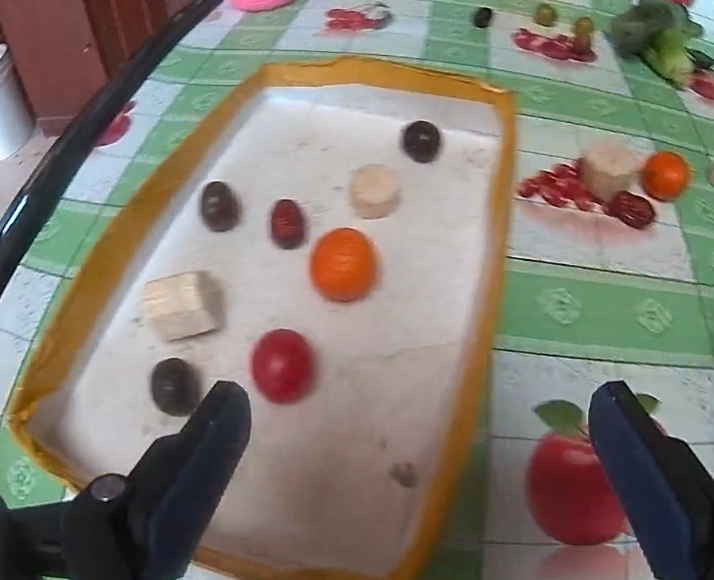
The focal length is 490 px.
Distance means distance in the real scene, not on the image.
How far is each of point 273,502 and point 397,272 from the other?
0.13 metres

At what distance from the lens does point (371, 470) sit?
20.0 cm

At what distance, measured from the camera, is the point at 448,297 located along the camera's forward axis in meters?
0.25

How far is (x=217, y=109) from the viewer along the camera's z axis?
29.6 centimetres

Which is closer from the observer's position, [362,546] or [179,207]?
[362,546]

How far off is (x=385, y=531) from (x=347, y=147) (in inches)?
9.25

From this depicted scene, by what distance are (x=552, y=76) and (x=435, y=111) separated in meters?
0.14

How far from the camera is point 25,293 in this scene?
10.10 inches

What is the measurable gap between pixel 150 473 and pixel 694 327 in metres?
0.28

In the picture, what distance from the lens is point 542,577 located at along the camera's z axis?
172 mm

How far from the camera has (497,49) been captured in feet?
1.31

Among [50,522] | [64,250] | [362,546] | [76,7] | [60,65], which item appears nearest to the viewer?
[50,522]

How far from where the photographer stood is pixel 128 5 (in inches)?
46.84

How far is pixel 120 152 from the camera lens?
0.33 metres

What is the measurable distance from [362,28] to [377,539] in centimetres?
42.2

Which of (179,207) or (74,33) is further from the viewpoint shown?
(74,33)

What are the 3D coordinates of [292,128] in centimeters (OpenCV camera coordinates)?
(-4.7, -11.2, 33.0)

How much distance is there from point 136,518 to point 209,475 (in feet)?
0.07

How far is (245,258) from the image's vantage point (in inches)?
10.53

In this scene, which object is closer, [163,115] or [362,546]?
[362,546]

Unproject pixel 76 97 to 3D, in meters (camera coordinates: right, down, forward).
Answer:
(-0.980, -0.624, 1.388)

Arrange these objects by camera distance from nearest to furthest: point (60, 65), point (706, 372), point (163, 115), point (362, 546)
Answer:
1. point (362, 546)
2. point (706, 372)
3. point (163, 115)
4. point (60, 65)

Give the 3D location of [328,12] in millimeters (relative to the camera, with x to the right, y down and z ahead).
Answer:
(-36, -280, 443)
